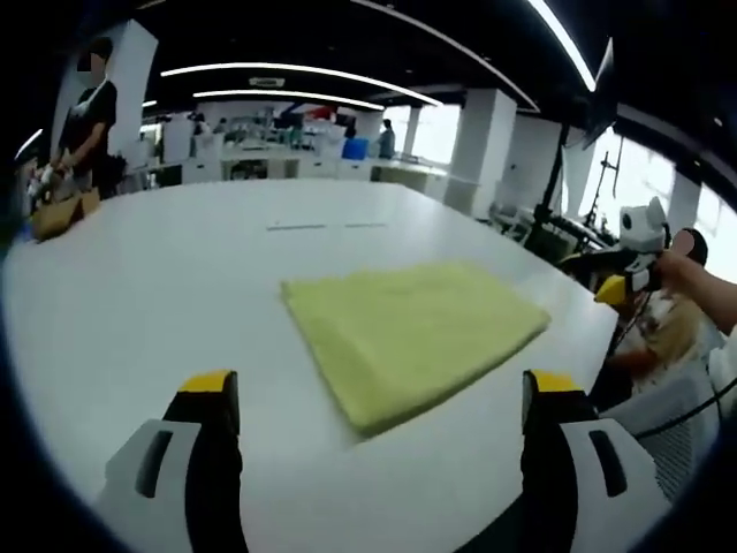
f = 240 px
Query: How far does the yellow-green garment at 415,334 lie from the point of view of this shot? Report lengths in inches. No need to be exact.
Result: 11
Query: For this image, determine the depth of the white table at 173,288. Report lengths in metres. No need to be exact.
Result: 0.25
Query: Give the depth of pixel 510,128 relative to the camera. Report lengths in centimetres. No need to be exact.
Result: 357
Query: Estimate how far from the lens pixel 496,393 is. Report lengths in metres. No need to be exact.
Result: 0.21
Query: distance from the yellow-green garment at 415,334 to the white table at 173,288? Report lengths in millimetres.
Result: 334
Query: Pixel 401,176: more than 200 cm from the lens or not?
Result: Yes
